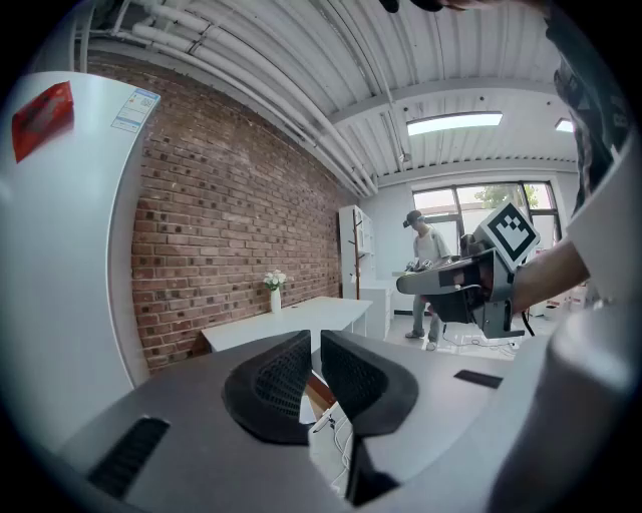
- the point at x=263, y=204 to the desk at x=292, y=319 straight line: 0.9 metres
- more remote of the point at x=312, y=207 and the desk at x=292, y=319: The point at x=312, y=207
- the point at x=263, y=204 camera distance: 1.1 metres
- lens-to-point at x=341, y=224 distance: 2.2 metres
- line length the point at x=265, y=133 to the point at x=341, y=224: 1.5 metres
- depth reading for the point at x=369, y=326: 1.8 metres
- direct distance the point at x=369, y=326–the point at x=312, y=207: 1.6 metres
